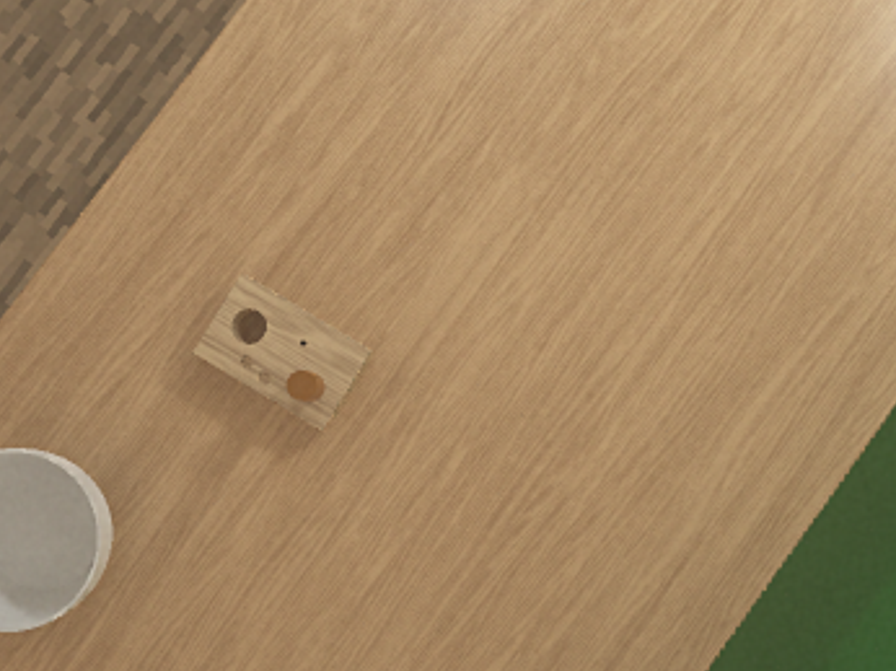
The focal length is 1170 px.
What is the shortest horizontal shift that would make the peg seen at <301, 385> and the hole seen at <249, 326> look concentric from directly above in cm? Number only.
6.8
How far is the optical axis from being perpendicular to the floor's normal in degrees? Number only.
84
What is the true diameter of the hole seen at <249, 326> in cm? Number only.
2.8
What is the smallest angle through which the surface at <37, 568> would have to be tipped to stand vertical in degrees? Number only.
90
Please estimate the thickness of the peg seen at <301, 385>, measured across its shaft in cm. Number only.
2.3
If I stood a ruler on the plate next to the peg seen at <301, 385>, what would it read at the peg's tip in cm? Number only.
3.7
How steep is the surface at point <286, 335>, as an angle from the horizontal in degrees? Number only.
1
